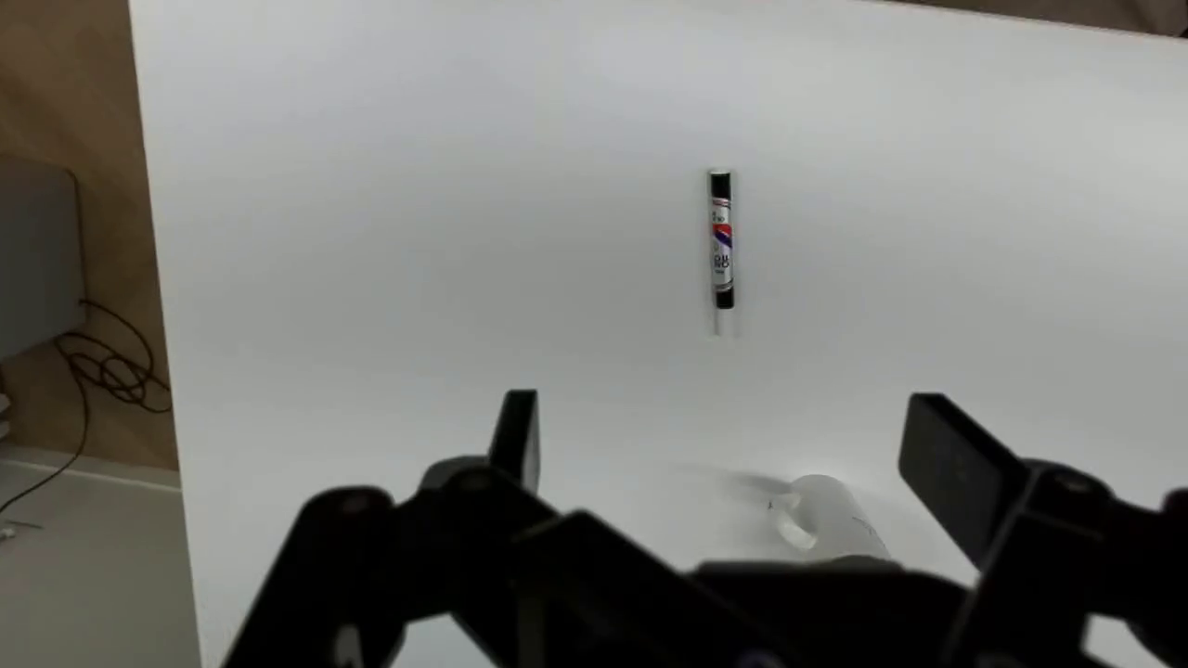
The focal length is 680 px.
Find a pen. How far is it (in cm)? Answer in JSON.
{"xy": [719, 177], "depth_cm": 55.1}
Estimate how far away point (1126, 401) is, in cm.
60.4
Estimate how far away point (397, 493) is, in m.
0.69
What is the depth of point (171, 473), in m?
1.65
